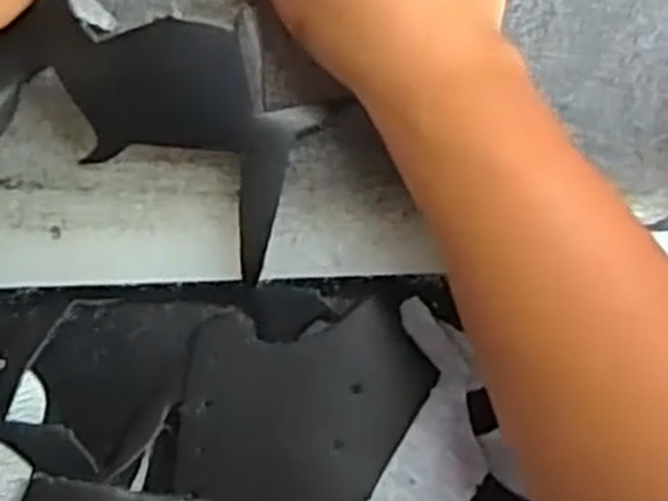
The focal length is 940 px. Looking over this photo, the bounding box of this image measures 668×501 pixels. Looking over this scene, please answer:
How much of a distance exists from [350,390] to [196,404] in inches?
2.67

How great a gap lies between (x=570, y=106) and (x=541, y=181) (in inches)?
3.08

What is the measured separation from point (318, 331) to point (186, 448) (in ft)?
0.25

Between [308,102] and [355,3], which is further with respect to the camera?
[308,102]

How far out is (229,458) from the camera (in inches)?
15.74

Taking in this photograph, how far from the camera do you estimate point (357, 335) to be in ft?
1.34

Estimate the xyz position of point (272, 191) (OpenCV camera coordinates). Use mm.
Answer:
(-24, -22, 364)

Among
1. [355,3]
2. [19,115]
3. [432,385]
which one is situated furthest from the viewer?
[432,385]

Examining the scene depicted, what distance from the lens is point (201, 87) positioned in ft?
1.14

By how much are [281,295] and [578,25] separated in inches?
6.42

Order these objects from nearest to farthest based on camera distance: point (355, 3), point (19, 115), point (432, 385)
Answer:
point (355, 3), point (19, 115), point (432, 385)

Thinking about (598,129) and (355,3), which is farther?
(598,129)

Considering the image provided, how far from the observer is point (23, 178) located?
1.216 ft

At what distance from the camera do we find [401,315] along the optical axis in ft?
1.34

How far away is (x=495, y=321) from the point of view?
0.33 metres

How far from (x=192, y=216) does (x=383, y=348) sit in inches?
4.01

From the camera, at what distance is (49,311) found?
383 millimetres

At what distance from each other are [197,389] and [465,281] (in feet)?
0.44

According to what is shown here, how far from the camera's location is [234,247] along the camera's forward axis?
37.3 cm

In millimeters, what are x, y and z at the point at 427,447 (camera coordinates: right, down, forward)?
(41, 87, 408)

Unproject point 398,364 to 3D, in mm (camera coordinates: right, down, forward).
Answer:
(28, 50, 407)

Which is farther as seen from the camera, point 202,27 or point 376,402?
point 376,402

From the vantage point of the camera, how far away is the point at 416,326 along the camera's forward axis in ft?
1.34
